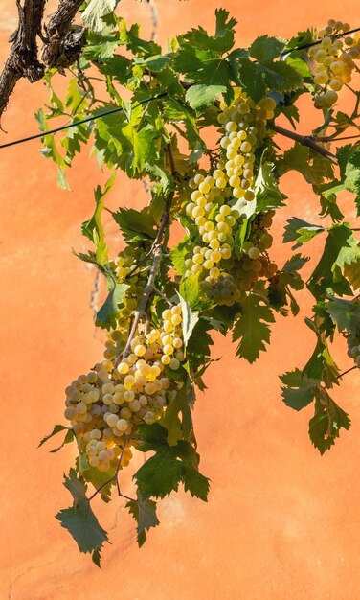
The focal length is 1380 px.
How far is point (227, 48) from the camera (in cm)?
162.3
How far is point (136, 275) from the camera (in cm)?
184.7
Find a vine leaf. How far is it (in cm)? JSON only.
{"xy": [82, 519], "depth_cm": 168.0}
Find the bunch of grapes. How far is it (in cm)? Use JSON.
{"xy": [223, 200], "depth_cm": 171.4}
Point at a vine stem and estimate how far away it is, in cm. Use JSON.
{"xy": [143, 303], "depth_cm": 173.1}
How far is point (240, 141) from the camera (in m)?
1.657
